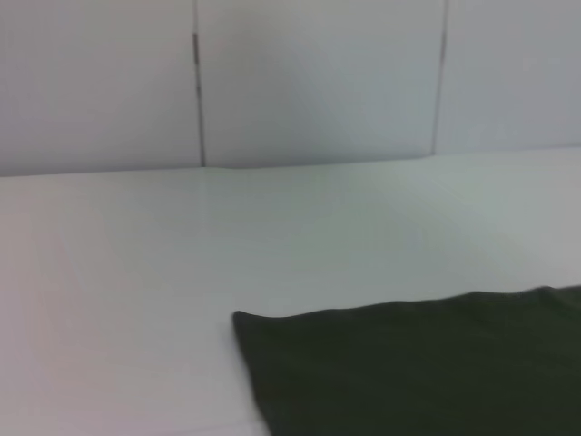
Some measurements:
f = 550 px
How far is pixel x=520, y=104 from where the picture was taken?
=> The camera is 0.96 meters from pixel x=520, y=104.
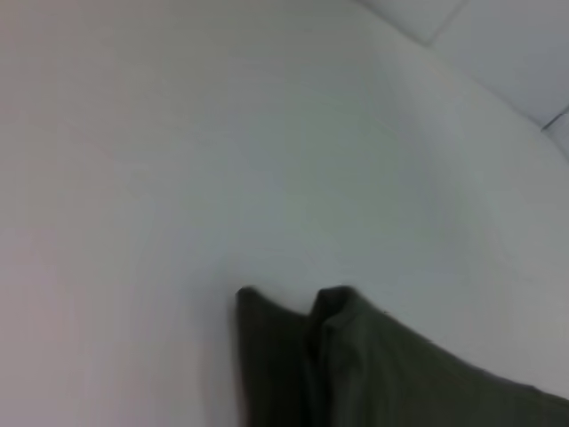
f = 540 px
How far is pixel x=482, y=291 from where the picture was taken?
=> The camera is 0.50 meters from pixel x=482, y=291.
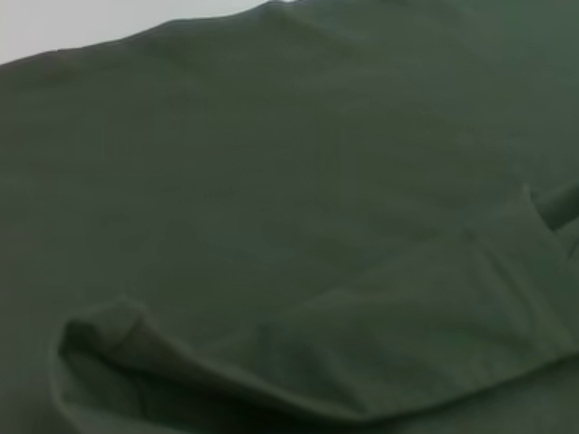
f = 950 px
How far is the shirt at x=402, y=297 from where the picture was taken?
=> The camera is 0.35 meters from the shirt at x=402, y=297.
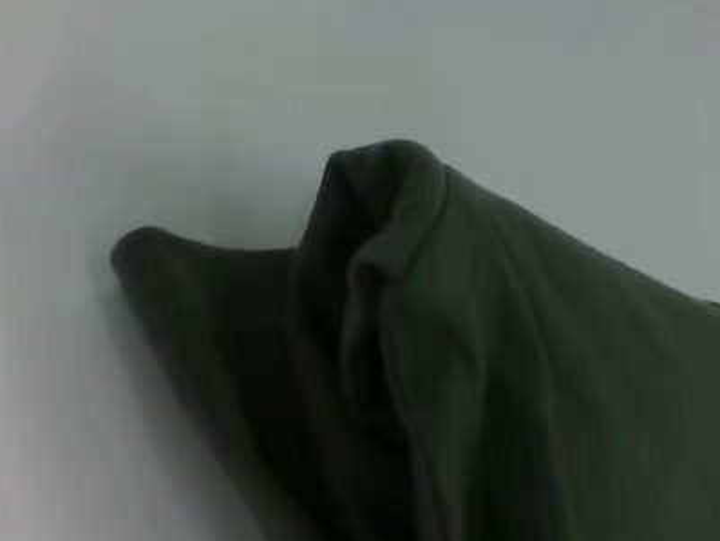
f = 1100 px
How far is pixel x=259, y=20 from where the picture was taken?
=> The camera is 0.29 meters from pixel x=259, y=20.
